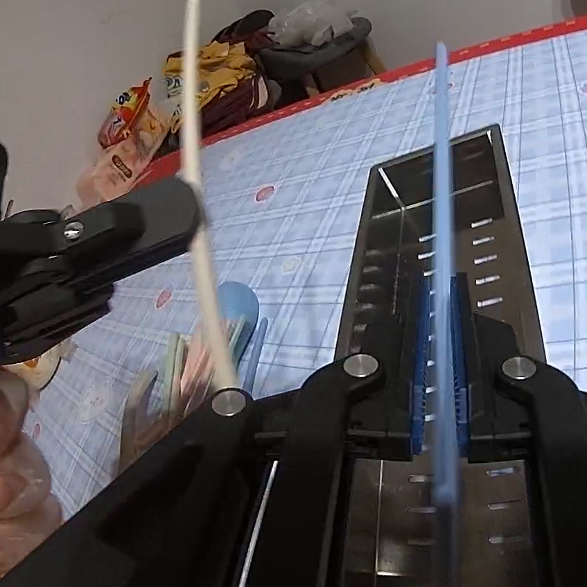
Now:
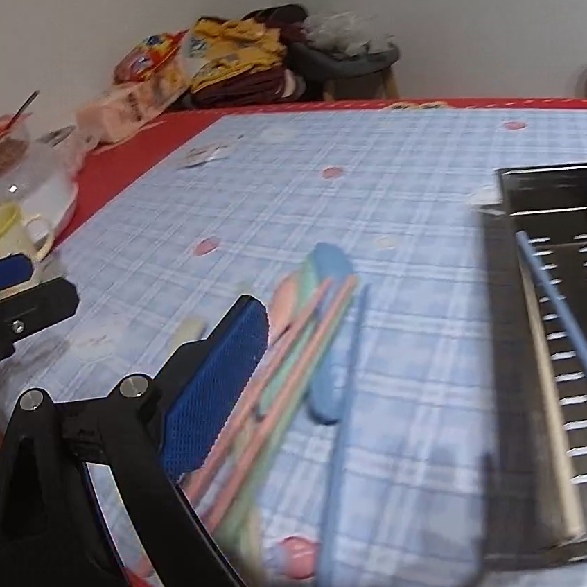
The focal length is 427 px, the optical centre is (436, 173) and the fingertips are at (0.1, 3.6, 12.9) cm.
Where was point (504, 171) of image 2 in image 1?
[380, 165]
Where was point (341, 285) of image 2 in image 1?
[235, 327]
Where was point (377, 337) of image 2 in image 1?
[266, 374]
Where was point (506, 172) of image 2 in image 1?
[377, 168]
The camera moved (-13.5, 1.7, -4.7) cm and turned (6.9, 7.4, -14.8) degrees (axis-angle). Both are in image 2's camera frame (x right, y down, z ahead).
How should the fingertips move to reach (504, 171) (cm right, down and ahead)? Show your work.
Same point in image 1: (380, 165)
Lens distortion: small
Without the rotation = (380, 165) rotated by (-6.9, -7.4, 14.8) degrees = (320, 195)
Shift in x = 320 − 504 = -184 px
Pixels from centre = 320 − 436 = -116 px
Depth = (focal length × move right − pixels from centre × move ahead) / shift = (427 × (-13.5) − (-116) × (-4.7)) / (-184) = (-5764.5 − 545.2) / (-184) = -6309.7 / (-184) = 34.3 cm
Right of the camera = (x − centre x) × depth / focal length = (504 − 436) × 34.3 / 427 = 5.5 cm
Down from the camera = (y − centre y) × depth / focal length = (171 − 173) × 34.3 / 427 = -0.2 cm
Offset = (right, down, depth) − fingertips = (5.5, -0.2, 34.3) − (0.1, 3.6, 12.9) = (5.4, -3.8, 21.4) cm
Between the fingers? no
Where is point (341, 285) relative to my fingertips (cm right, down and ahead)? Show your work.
Same point in image 1: (235, 327)
Lens distortion: too large to triangulate
Estimated depth ≈ 27.3 cm
Right of the camera ≈ -6.4 cm
Down from the camera ≈ 7.4 cm
Offset = (right, down, depth) − fingertips = (-6.4, 7.4, 27.3) − (0.1, 3.6, 12.9) = (-6.5, 3.8, 14.4) cm
Between the fingers? no
